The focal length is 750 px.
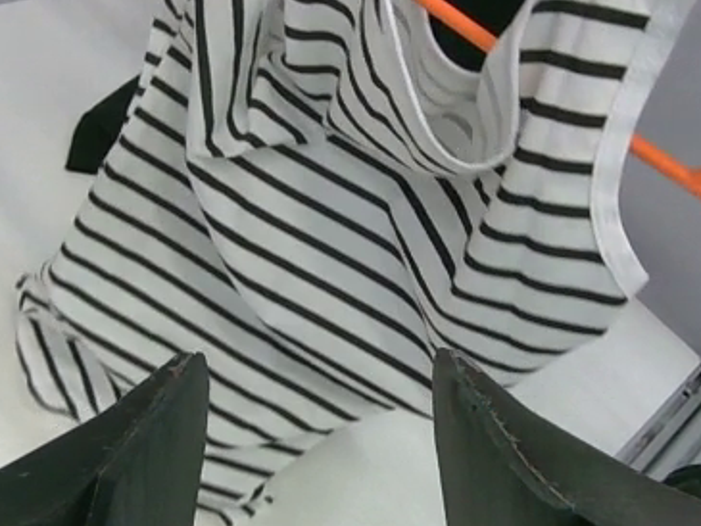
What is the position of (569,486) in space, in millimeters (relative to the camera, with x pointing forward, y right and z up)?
(82, 24, -24)

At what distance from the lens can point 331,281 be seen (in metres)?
0.367

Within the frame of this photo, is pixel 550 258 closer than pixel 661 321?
Yes

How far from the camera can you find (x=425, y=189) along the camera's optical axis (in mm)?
328

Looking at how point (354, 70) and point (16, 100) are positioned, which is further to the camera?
point (16, 100)

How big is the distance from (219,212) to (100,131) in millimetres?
355

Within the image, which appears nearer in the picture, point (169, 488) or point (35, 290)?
point (169, 488)

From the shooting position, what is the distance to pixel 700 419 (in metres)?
0.689

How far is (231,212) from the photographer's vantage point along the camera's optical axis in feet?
1.181

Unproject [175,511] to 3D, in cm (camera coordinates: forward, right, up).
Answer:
(11.5, -2.7, -3.9)

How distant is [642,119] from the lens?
2.401ft

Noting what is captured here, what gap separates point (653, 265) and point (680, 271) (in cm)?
2.7

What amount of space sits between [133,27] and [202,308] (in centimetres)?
47.9

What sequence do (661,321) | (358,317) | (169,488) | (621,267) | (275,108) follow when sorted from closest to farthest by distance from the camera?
(169,488), (621,267), (275,108), (358,317), (661,321)

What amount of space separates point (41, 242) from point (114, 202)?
20.9 centimetres

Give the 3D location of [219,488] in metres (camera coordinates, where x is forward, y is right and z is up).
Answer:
(0.491, -0.087, -0.150)

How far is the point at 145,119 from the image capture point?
383 millimetres

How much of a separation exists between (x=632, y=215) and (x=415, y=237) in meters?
0.511

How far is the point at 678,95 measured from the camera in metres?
0.699

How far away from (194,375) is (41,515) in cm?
6.6

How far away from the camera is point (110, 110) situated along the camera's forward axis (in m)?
0.679

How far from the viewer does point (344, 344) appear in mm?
378

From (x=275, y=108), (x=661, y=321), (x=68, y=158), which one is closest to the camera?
(x=275, y=108)
